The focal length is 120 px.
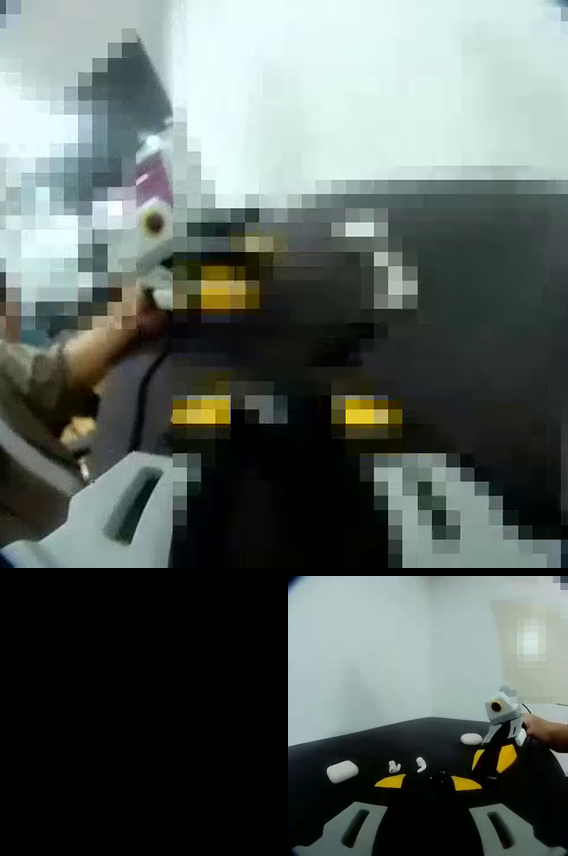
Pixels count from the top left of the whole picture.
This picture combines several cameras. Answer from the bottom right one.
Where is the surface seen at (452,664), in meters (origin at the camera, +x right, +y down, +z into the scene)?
(0.158, -0.331, 0.733)

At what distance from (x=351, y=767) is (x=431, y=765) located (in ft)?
0.49

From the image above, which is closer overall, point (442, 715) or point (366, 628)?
point (366, 628)

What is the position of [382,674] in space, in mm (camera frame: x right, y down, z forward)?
(-221, -199, 546)

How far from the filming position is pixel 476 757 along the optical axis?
206 mm

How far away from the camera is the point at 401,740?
1.233 ft

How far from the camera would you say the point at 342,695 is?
0.41 meters

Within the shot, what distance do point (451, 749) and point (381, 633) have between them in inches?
24.07

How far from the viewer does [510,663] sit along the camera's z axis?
21.25 inches

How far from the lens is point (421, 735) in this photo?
0.43 m

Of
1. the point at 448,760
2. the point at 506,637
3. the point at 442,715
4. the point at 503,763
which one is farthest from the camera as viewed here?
the point at 442,715

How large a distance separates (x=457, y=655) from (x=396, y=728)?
1.888ft

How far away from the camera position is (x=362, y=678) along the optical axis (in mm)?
471

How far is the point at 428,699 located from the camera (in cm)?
83.3

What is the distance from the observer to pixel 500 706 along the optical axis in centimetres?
22.8

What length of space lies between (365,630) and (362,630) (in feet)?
0.06

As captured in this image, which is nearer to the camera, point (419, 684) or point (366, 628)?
point (366, 628)
